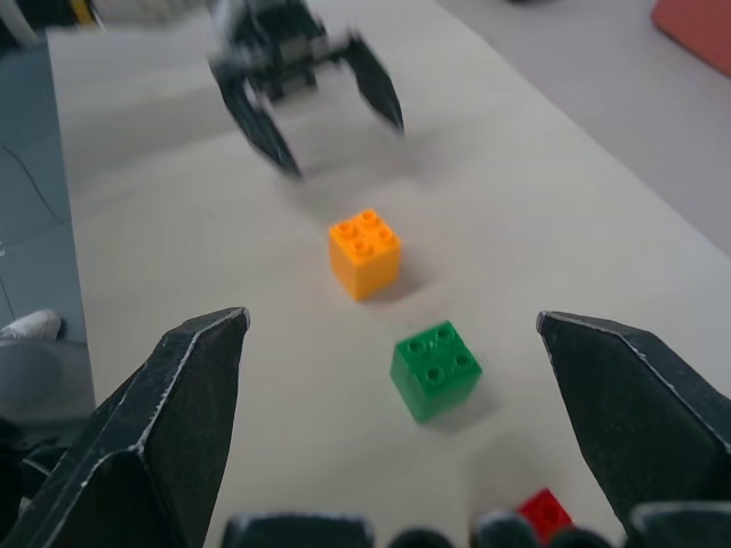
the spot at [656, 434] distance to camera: 7 centimetres.
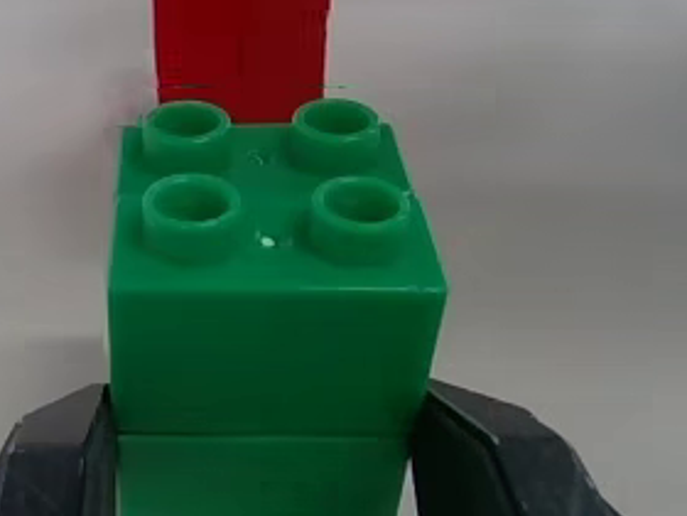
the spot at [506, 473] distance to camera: 8 centimetres.
